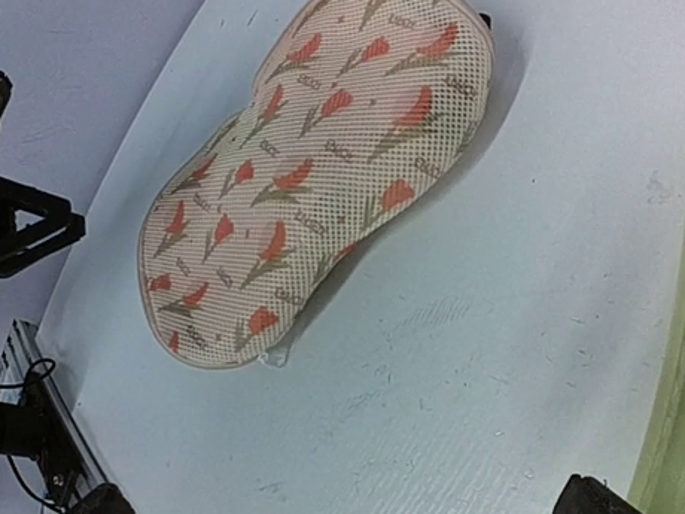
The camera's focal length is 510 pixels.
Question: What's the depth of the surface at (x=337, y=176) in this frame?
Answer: roughly 30.7 cm

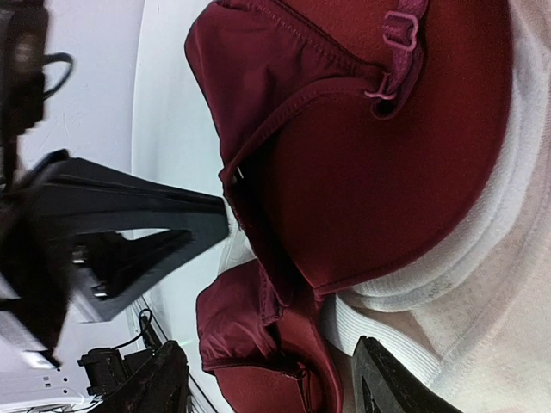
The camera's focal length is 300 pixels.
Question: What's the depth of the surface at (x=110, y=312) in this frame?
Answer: roughly 11.7 cm

